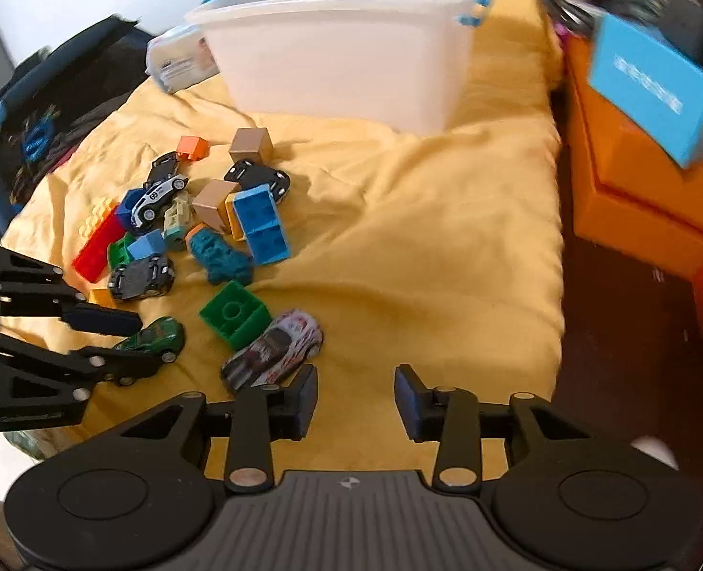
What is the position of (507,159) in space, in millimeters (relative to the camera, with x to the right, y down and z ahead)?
(123, -100, 251)

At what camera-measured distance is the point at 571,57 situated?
30.2 cm

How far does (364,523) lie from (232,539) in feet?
0.066

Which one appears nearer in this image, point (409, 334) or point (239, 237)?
point (409, 334)

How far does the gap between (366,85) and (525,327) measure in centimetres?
22.5

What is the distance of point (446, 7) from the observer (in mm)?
172

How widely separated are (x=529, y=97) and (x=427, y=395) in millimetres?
350

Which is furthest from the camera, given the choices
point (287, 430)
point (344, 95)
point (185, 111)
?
point (185, 111)

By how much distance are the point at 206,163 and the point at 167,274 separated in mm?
139

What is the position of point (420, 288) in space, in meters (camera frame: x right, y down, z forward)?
(0.040, 0.001, 0.207)

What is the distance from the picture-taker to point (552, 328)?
0.583ft

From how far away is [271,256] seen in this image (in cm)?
23.0

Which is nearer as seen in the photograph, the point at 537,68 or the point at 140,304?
the point at 140,304

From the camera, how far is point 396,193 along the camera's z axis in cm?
25.0

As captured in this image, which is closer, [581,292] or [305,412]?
[305,412]

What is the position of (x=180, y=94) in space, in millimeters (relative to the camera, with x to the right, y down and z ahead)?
(-241, -269, 410)

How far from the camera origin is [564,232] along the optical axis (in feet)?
0.777

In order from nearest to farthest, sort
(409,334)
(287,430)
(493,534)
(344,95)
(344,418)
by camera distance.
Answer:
(493,534)
(287,430)
(344,418)
(409,334)
(344,95)

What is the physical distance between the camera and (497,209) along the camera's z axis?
0.756 ft

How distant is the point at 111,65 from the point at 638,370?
4.227ft

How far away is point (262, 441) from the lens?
6.7 cm

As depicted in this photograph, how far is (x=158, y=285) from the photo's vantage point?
22.0cm

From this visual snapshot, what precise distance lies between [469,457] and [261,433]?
0.044m
